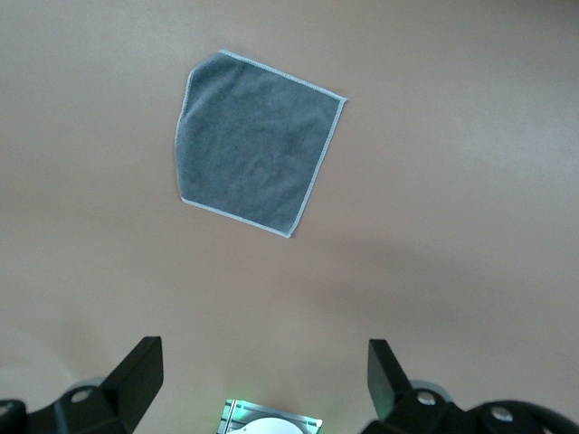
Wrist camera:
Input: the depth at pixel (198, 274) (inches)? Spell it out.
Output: Twenty-four inches
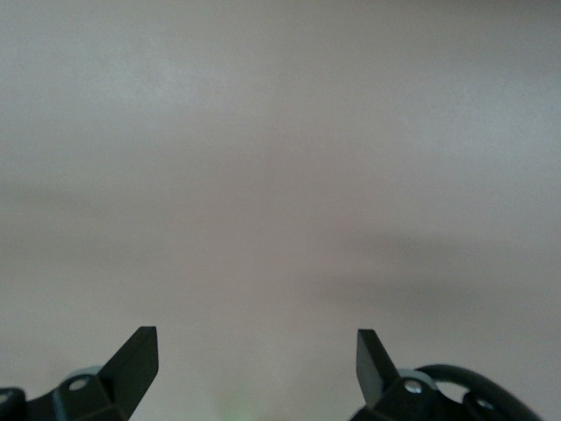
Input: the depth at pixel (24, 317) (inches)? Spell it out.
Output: Twenty-four inches
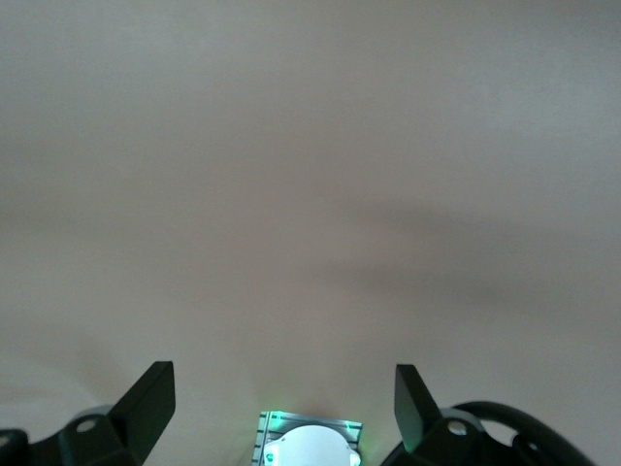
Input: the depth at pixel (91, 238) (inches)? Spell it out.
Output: Twenty-three inches
